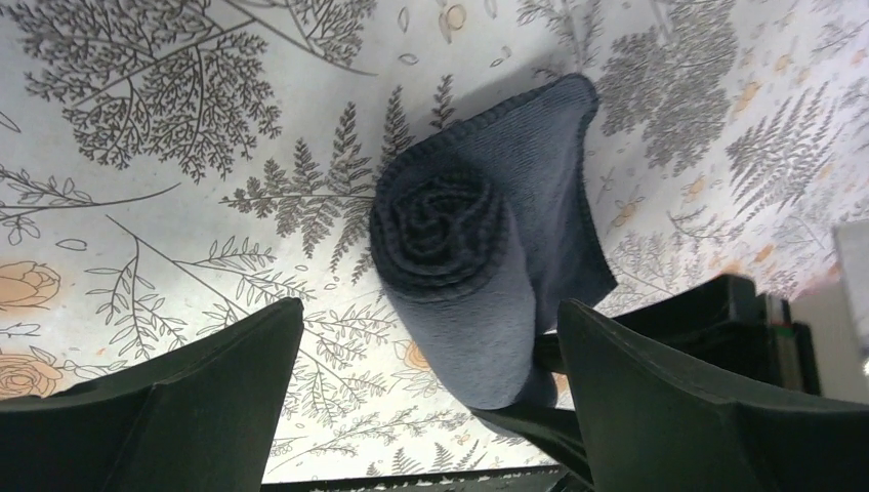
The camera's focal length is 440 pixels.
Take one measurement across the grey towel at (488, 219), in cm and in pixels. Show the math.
Actual span ≈ 12.7 cm
Opposite edges: (478, 116), (507, 405)
Apparent span = √((507 - 478)² + (405 - 116)²) = 290 px
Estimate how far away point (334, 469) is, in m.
0.26
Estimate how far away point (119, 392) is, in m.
0.07
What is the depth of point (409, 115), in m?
0.16
